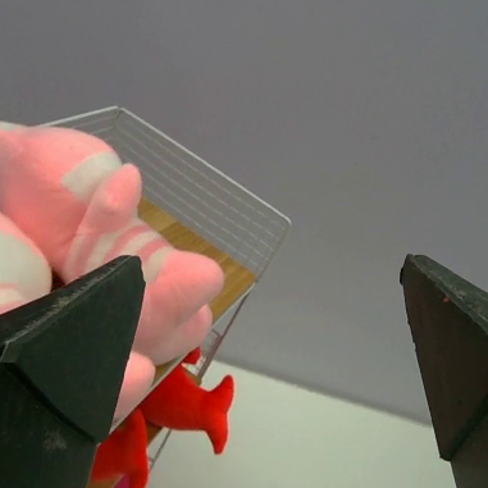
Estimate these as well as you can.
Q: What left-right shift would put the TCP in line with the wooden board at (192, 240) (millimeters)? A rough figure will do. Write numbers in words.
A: Left eighty-six millimetres
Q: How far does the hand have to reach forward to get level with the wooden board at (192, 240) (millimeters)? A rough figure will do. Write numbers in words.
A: One hundred ninety-one millimetres
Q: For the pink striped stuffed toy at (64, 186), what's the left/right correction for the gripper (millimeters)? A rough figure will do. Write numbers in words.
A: Left one hundred thirty millimetres
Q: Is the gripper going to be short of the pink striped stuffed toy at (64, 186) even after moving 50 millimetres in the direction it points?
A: Yes
